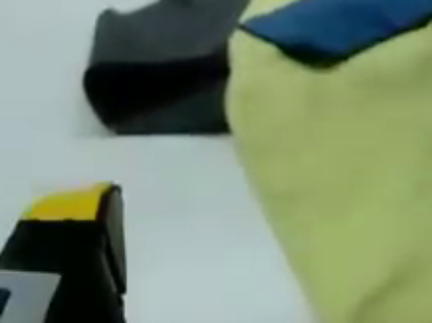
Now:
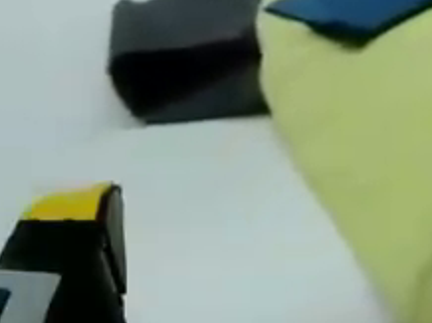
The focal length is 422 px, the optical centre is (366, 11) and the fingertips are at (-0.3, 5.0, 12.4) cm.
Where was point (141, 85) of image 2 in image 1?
[115, 97]
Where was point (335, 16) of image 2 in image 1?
[307, 38]
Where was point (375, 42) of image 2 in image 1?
[345, 65]
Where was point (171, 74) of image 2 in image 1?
[144, 87]
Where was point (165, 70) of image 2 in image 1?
[139, 83]
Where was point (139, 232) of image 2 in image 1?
[129, 237]
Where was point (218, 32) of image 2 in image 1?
[193, 48]
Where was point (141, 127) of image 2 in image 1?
[112, 138]
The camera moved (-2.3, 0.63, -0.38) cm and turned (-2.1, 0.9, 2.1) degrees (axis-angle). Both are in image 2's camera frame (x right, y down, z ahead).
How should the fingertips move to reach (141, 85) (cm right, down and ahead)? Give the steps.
Match in image 1: (115, 97)
Lens distortion: too large to triangulate
Estimated depth ≈ 25.0 cm
Right of the camera ≈ -15.0 cm
Down from the camera ≈ 5.0 cm
From the fingertips = (right, down, depth) - fingertips = (-15.0, 5.0, 25.0) - (-0.3, 5.0, 12.4) = (-14.7, 0.0, 12.6) cm
If I closed now, would that point be between the fingertips? no
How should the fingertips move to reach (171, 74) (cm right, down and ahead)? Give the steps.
Match in image 1: (144, 87)
Lens distortion: too large to triangulate
Estimated depth ≈ 26.2 cm
Right of the camera ≈ -13.2 cm
Down from the camera ≈ 4.2 cm
From the fingertips = (right, down, depth) - fingertips = (-13.2, 4.2, 26.2) - (-0.3, 5.0, 12.4) = (-12.9, -0.8, 13.8) cm
If I closed now, would that point be between the fingertips? no
